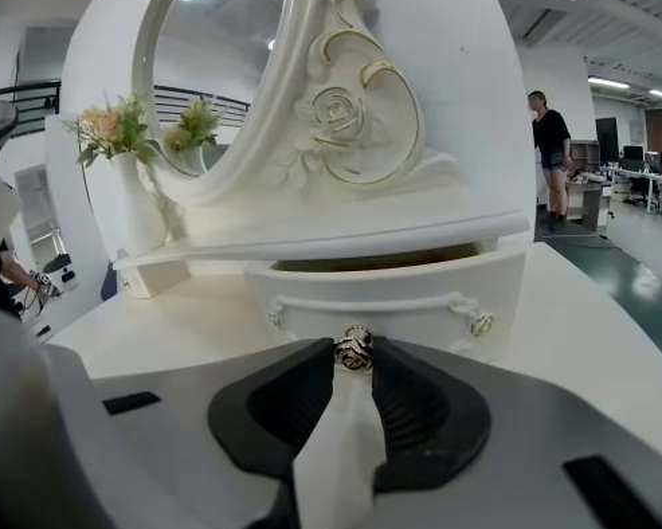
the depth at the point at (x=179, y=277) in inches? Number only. 15.9
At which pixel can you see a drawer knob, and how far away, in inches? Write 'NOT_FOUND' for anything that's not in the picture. (x=353, y=347), 4.2 inches
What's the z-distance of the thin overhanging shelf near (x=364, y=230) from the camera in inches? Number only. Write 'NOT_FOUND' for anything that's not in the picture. 4.1
